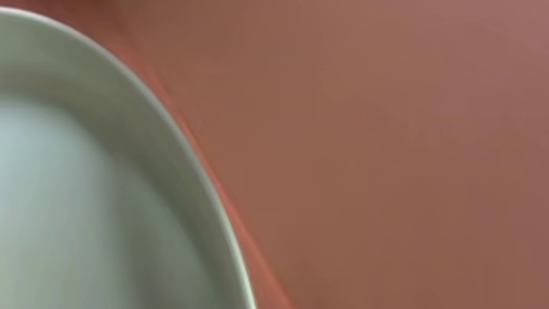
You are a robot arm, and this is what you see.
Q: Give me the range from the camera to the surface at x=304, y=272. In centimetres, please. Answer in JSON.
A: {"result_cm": 52.9}
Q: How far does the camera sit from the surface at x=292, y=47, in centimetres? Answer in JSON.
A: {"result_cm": 55.1}
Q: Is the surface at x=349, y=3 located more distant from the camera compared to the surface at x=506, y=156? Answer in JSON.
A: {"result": true}
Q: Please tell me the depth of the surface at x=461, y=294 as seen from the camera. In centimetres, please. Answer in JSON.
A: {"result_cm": 44.4}
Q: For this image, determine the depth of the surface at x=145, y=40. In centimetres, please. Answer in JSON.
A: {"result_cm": 67.4}
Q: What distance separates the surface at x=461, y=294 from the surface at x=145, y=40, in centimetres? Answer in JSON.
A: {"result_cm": 49.4}
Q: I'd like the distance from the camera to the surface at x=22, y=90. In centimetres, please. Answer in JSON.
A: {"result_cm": 14.6}
